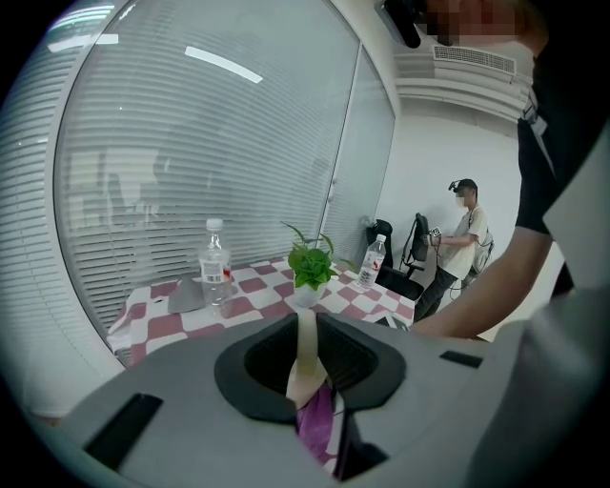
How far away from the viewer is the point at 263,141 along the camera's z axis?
0.441 meters

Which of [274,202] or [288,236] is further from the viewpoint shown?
[288,236]

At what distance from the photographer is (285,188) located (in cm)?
59.4

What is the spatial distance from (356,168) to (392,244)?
3.663 ft

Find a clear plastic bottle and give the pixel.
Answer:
[214, 263]

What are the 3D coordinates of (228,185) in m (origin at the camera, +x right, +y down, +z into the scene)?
(-0.254, -0.193, 0.419)

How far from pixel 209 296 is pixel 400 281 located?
1818 mm

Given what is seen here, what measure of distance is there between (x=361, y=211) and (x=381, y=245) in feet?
2.893

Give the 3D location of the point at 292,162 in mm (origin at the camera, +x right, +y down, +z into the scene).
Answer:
(-58, -350, 565)

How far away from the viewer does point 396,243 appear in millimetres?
1588

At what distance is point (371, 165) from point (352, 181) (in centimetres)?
38.4

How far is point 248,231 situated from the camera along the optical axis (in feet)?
1.760

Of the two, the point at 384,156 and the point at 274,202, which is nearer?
the point at 274,202

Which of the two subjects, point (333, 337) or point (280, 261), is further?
point (280, 261)

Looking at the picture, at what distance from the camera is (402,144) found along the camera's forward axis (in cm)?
133.5

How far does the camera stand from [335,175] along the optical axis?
787 millimetres

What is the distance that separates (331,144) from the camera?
68.7 centimetres

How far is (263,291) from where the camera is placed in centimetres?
43.4
